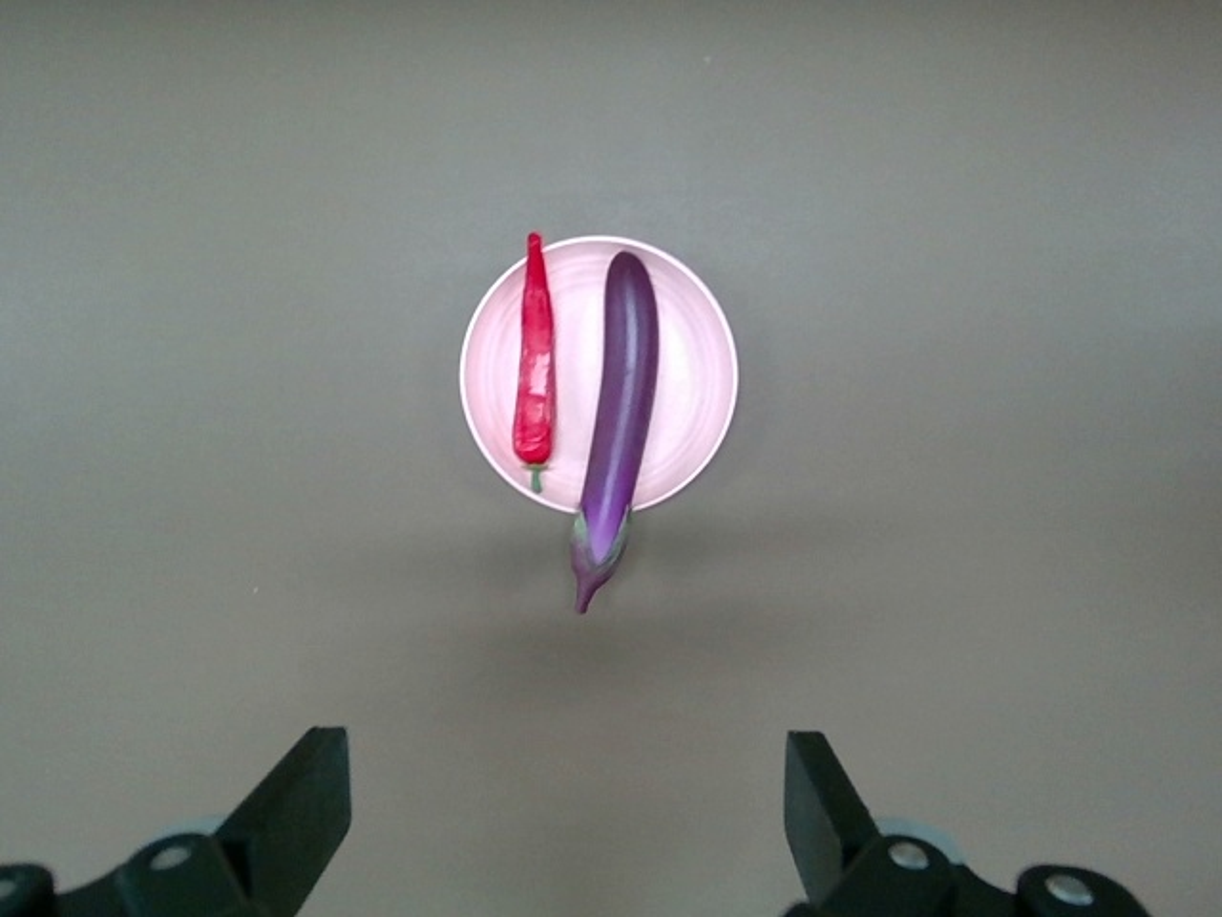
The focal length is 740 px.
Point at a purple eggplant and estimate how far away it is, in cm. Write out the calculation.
Pixel: (631, 306)
Opposite edges: (596, 589), (641, 260)
Apparent size = √((641 − 596)² + (589 − 260)²) = 332 px
Actual size ≈ 23.1 cm
Distance = focal length × actual size / apparent size = 740 × 23.1 / 332 = 51.5 cm
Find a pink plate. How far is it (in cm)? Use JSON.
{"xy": [697, 363], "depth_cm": 54.1}
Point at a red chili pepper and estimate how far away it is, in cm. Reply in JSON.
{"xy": [537, 371], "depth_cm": 52.2}
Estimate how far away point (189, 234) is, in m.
0.540
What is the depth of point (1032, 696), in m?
0.580
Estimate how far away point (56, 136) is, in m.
0.532
